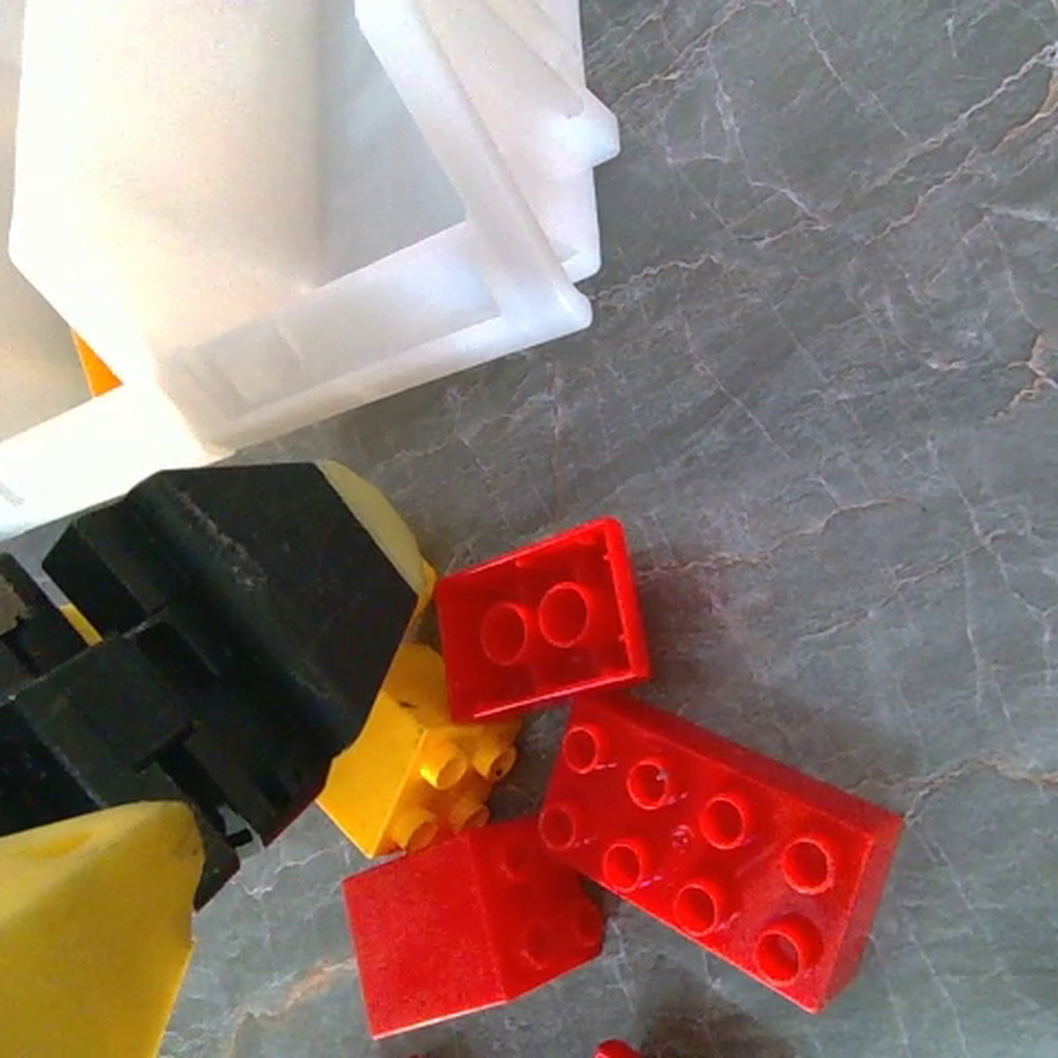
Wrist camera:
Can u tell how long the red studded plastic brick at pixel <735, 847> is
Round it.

6 cm

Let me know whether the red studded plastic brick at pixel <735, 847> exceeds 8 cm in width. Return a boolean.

false

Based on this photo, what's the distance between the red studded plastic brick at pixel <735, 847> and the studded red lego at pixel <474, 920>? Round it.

5 cm

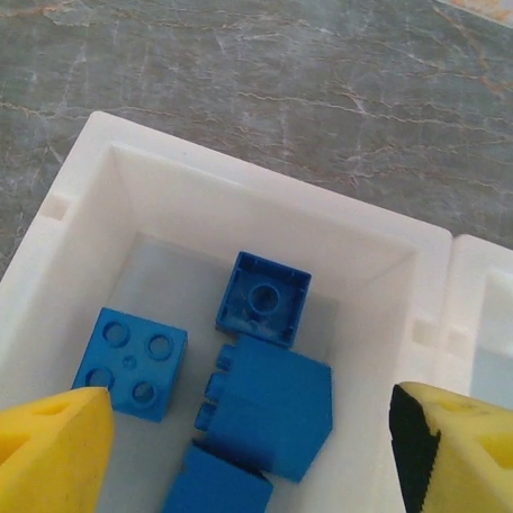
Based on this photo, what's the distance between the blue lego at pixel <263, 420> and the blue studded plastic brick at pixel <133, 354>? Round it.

5 cm

